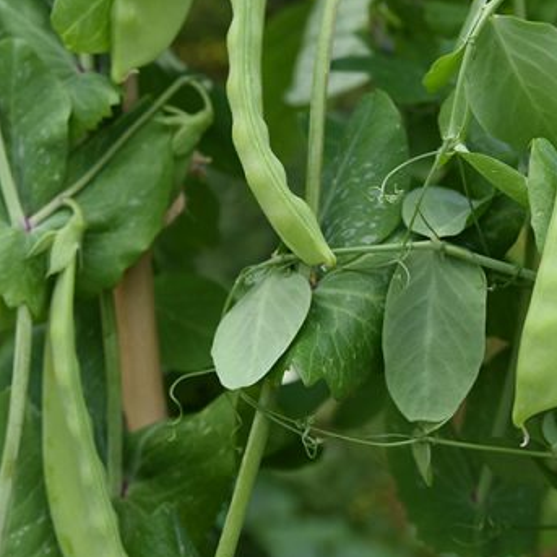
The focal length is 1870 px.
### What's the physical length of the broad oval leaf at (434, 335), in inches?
Approximately 1.4 inches.

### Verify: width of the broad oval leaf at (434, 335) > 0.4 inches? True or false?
true

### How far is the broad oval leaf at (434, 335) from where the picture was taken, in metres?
0.389 metres or so.

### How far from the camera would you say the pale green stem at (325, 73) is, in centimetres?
It's about 41.0 centimetres away.

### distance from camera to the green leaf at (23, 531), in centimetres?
It's about 42.8 centimetres away.

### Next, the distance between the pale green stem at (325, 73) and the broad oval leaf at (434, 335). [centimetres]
Estimated: 6.2 centimetres.

